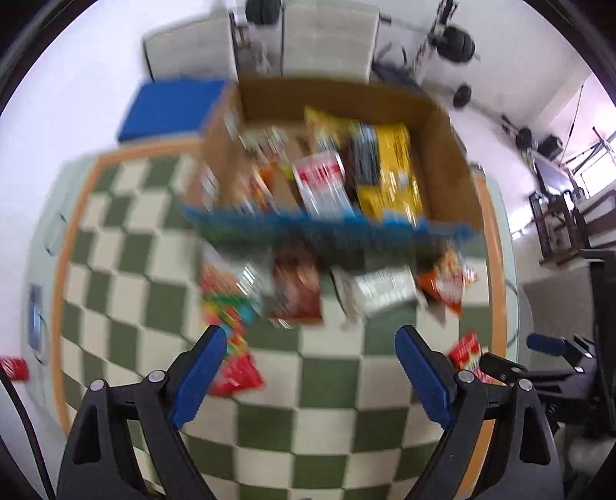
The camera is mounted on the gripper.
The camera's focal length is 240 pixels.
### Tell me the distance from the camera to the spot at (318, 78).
About 271 millimetres.

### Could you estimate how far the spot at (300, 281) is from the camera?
About 284 millimetres.

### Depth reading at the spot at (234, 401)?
About 249 millimetres.

